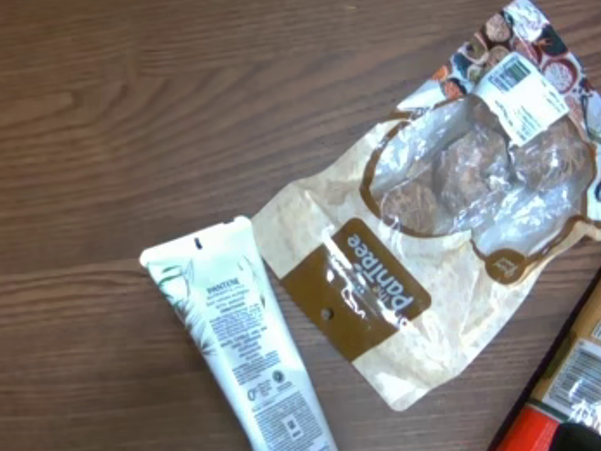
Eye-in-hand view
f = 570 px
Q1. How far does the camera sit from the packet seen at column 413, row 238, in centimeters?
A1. 33.6 centimeters.

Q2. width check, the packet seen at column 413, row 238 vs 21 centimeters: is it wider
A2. No.

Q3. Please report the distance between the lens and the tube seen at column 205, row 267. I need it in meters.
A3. 0.346 meters.

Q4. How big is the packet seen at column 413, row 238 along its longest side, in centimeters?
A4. 21.7 centimeters.

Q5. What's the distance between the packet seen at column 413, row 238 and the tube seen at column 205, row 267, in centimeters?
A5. 12.6 centimeters.

